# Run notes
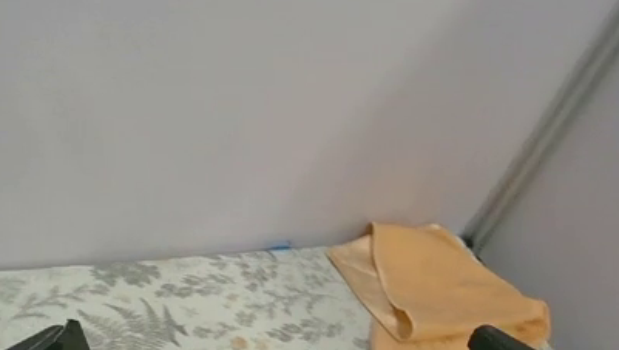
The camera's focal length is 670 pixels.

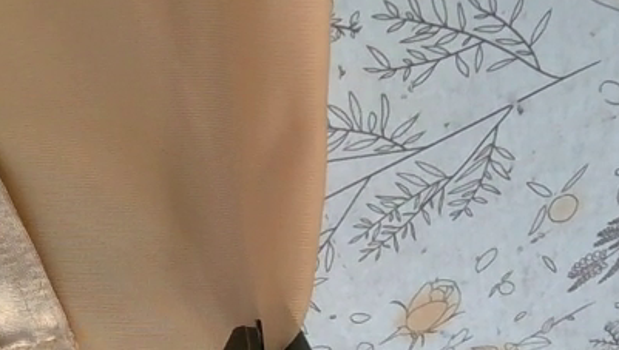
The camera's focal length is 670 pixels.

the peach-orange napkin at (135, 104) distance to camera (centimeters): 13.0
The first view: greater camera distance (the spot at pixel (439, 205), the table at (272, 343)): spot at pixel (439, 205)
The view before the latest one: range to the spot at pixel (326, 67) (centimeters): 73.9
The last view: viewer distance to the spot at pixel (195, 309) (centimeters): 14.3
